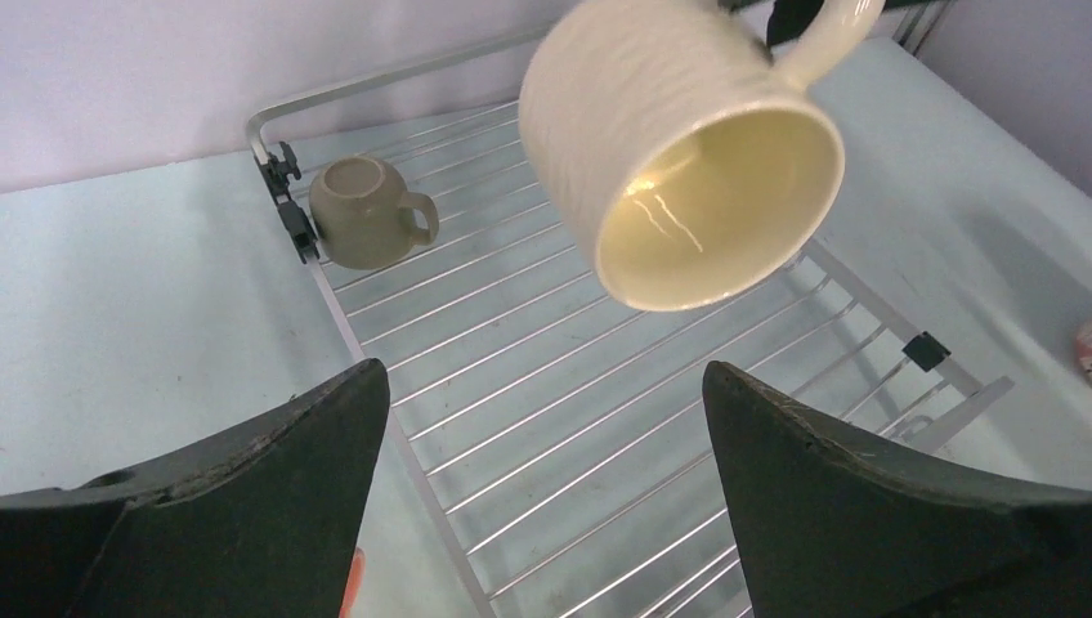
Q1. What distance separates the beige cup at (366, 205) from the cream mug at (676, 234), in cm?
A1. 20.9 centimeters.

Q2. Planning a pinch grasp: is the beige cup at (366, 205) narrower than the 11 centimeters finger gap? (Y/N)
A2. Y.

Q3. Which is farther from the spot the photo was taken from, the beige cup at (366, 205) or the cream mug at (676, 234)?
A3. The beige cup.

